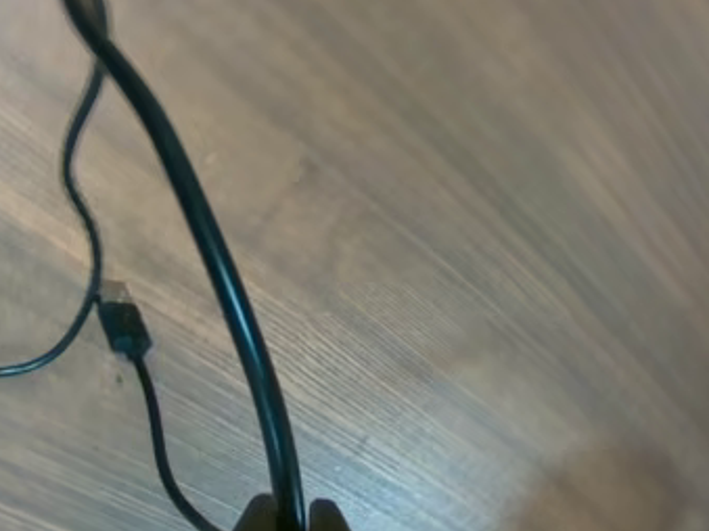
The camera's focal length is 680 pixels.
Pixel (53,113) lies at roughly 24.2 cm from the camera.
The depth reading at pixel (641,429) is 46.1 cm.
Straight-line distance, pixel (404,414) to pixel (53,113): 21.3 cm.
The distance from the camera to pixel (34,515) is 24.1 cm.
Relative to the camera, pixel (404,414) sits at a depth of 34.3 cm.
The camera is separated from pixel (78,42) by 24.7 cm.
